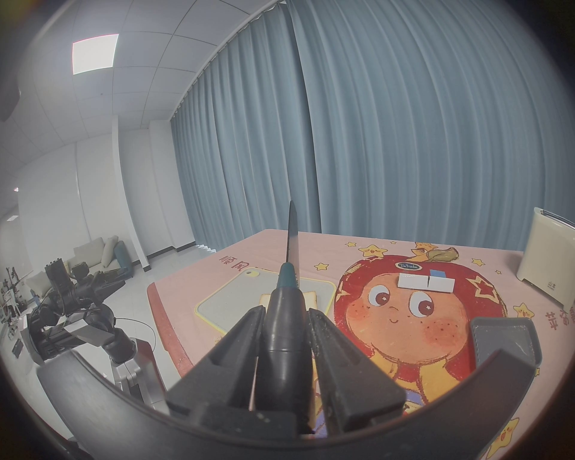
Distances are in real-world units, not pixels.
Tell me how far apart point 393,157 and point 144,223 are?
12.960 ft

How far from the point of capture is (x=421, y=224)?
29.38 inches

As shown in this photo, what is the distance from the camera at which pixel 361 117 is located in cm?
78.5

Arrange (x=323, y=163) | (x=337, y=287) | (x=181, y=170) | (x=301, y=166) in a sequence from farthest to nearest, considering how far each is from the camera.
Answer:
(x=181, y=170) > (x=301, y=166) > (x=323, y=163) > (x=337, y=287)

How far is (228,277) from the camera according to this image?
0.41 metres

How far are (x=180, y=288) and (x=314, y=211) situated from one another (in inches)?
38.94

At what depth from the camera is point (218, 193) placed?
193.3 centimetres

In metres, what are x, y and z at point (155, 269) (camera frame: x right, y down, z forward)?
(-2.373, 0.700, 2.240)

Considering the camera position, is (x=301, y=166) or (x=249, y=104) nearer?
(x=301, y=166)

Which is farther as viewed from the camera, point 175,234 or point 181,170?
point 175,234

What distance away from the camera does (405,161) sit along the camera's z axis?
708 millimetres

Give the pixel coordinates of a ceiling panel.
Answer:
[95, 53]

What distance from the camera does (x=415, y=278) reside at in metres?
0.24

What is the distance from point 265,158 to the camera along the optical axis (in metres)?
1.29

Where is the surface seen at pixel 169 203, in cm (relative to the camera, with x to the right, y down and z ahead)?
(-245.7, -54.9, 274.1)

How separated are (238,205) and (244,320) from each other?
5.861 ft

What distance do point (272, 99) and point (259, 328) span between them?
1.47m

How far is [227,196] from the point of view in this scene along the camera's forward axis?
1.81 m
